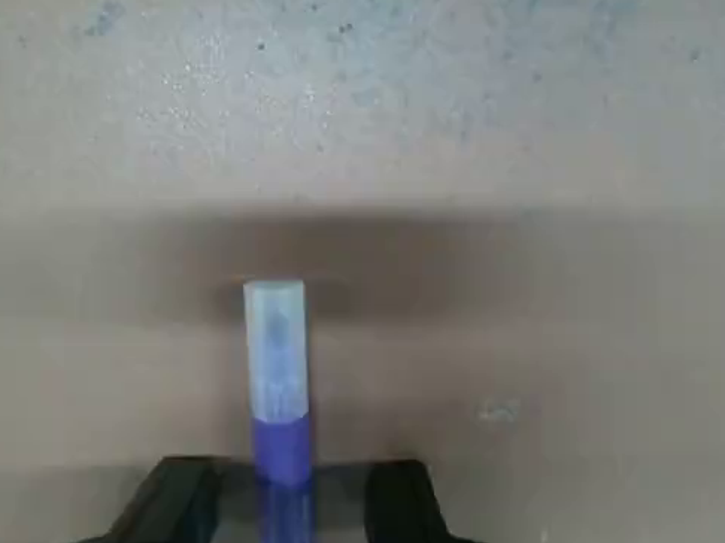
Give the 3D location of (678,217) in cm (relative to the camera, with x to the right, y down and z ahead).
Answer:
(8.2, -1.4, 15.5)

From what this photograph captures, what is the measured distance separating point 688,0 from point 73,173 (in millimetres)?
158

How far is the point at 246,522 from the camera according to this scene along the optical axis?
163 mm

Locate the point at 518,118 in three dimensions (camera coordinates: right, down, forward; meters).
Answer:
(0.039, -0.038, 0.149)

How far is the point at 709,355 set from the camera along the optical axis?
16.2 cm

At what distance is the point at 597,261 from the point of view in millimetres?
156

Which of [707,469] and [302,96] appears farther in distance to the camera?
[707,469]

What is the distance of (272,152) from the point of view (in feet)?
0.482

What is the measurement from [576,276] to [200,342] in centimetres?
10.2

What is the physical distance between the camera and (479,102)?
148 millimetres

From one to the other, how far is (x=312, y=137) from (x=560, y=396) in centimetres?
9.7

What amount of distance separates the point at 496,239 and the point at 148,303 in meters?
0.094

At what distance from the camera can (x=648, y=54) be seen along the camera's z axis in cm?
14.8

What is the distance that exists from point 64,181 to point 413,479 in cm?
11.6

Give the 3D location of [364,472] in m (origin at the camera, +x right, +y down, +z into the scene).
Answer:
(0.001, 0.057, 0.162)

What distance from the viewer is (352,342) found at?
156 millimetres

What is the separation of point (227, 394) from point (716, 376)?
136 millimetres

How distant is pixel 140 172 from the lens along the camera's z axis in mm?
146

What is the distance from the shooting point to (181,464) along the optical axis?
13.9 cm

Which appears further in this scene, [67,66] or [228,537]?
[228,537]
